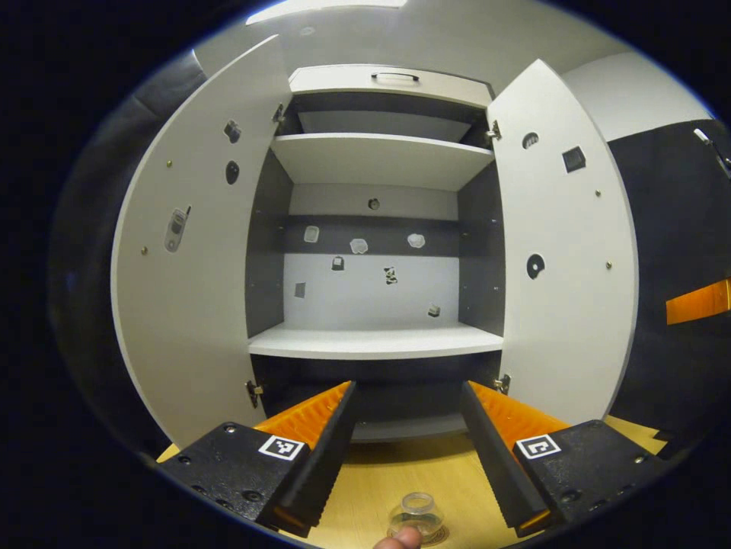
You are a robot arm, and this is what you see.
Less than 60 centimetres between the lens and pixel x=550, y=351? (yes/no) yes
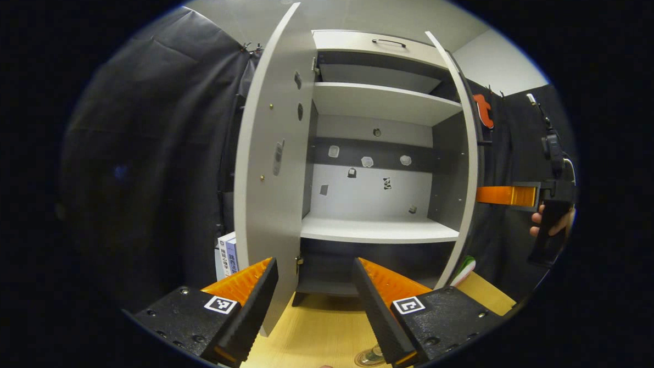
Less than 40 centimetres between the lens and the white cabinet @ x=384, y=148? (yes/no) no
